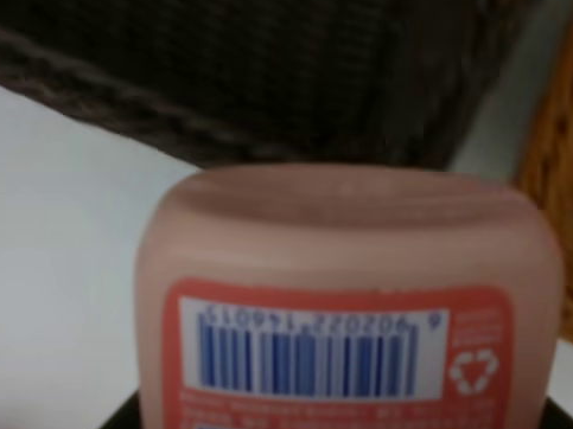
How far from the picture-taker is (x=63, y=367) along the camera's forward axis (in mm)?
313

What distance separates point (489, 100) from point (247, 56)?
0.344ft

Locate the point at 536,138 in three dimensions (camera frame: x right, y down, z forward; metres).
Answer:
(0.087, -0.026, 0.247)

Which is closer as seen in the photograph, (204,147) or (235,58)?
(204,147)

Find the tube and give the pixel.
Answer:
(344, 334)

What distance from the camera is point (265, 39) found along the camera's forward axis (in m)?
0.31

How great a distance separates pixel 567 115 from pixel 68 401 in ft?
0.76

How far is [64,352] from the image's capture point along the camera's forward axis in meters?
0.31

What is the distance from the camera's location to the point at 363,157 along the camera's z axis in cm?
29.4

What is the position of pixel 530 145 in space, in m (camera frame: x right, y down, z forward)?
(0.085, -0.024, 0.249)

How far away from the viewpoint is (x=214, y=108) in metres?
0.31

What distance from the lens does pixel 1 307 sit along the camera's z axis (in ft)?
1.04

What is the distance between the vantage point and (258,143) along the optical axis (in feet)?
0.86

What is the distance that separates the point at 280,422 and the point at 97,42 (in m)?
0.27

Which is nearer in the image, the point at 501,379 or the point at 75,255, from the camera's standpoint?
the point at 501,379

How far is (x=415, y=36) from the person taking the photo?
289mm

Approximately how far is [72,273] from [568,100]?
212 mm

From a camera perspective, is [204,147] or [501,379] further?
[204,147]
